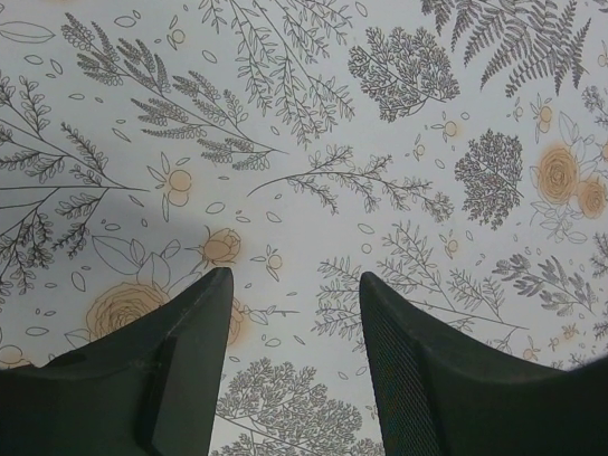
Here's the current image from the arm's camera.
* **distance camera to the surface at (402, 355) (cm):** 8.7
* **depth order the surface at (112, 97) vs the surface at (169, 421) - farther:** surface at (112, 97)
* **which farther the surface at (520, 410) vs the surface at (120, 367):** surface at (120, 367)
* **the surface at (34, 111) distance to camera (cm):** 18.4
